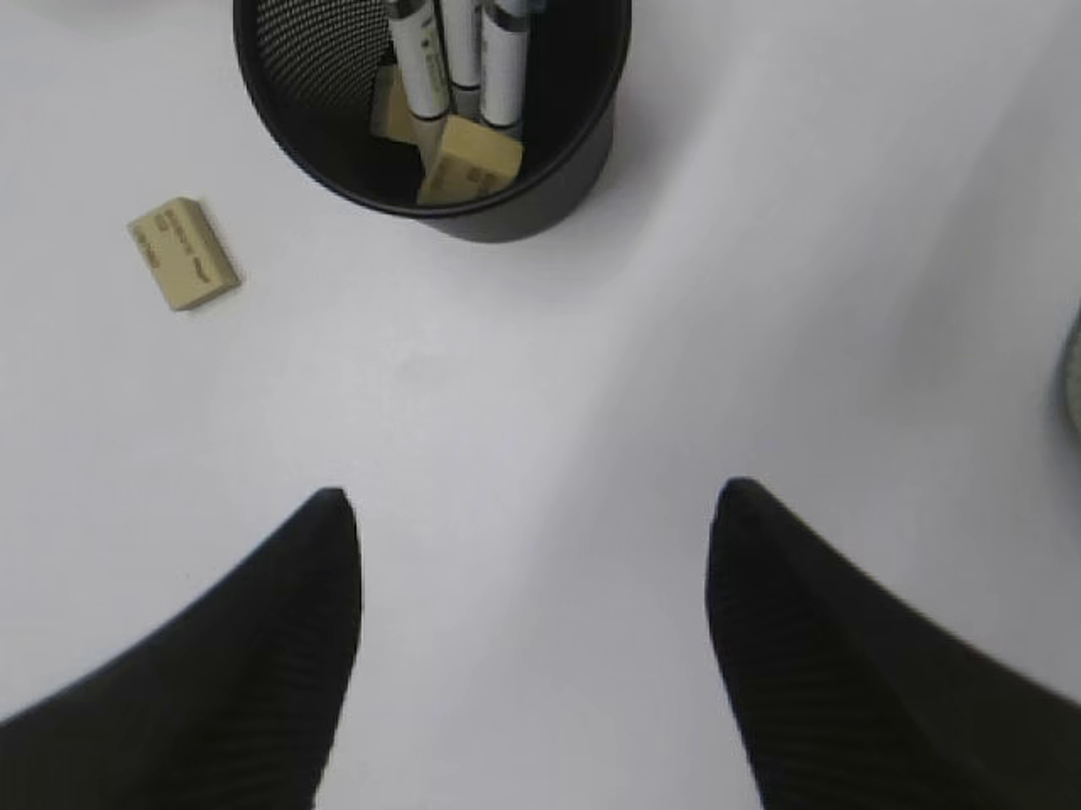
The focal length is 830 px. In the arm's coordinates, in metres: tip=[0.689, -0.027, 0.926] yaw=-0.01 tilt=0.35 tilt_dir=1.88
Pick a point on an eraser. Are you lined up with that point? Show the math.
Eraser: pixel (174, 237)
Spot straight below the gripper: (579, 407)
Offset right in the picture ≈ -0.128 m
Offset up in the picture ≈ 0.055 m
Picture right, in the arm's axes = (cos(yaw), sin(yaw)) = (cos(-0.01), sin(-0.01)) = (1.000, -0.010)
Picture up, in the arm's axes = (-sin(yaw), cos(yaw)) = (0.010, 1.000)
Move = offset right · picture right + offset up · picture up = -0.128 · (1.000, -0.010) + 0.055 · (0.010, 1.000) = (-0.127, 0.056) m
New position = tip + move = (0.689, -0.027) + (-0.127, 0.056) = (0.562, 0.029) m
Length of the move = √((-0.127)² + 0.056²) = 0.139 m
Lined up (within 0.02 m)? 0.139 ≥ 0.02, so no
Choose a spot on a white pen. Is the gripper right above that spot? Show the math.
White pen: pixel (500, 34)
Spot straight below the gripper: (579, 407)
Offset right in the picture ≈ -0.014 m
Offset up in the picture ≈ 0.093 m
Picture right, in the arm's axes = (cos(yaw), sin(yaw)) = (cos(-0.01), sin(-0.01)) = (1.000, -0.010)
Picture up, in the arm's axes = (-sin(yaw), cos(yaw)) = (0.010, 1.000)
Move = offset right · picture right + offset up · picture up = -0.014 · (1.000, -0.010) + 0.093 · (0.010, 1.000) = (-0.013, 0.093) m
New position = tip + move = (0.689, -0.027) + (-0.013, 0.093) = (0.676, 0.066) m
Length of the move = √((-0.013)² + 0.093²) = 0.094 m
Lined up (within 0.02 m)? 0.094 ≥ 0.02, so no
